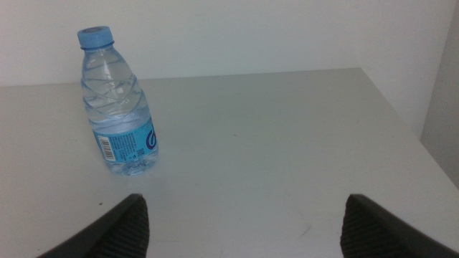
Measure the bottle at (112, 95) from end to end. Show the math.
Real size ≈ 16.6 cm
Opposite edges: (93, 27), (135, 173)
Size in pixels = √((135 - 93)² + (173 - 27)²) = 152 px
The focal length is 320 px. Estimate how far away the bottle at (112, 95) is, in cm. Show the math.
Depth = focal length · real size / size in pixels = 320 · 16.6 / 152 = 34.9 cm
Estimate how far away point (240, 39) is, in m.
0.594
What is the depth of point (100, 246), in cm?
8.2
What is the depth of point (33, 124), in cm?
52.9
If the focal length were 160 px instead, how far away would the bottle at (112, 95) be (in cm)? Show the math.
Depth = focal length · real size / size in pixels = 160 · 16.6 / 152 = 17.5 cm
